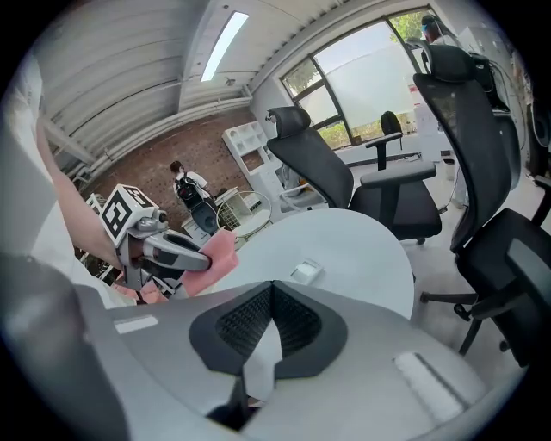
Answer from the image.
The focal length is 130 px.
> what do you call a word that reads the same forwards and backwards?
A palindrome
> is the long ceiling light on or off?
On
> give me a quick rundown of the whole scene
A fisheye view of an office or lab space, with a round white table in the middle and black mesh office chairs to the right. On the left, an arm reaches in with a second gripper carrying a marker cube. Behind are a brick wall, white shelving, large windows and a person with a dark backpack.
> Tell me the distance from the camera to the spot at pixel x=234, y=101. In cm, please. A rough figure will do. Tell me briefly.
It's roughly 249 centimeters from the lens.
> checking depth order, the cloth at x=214, y=255 or the spot at x=306, y=272 nearer the camera? Tell me briefly.
The cloth sits closer.
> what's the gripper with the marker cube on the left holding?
A soft-looking pink item
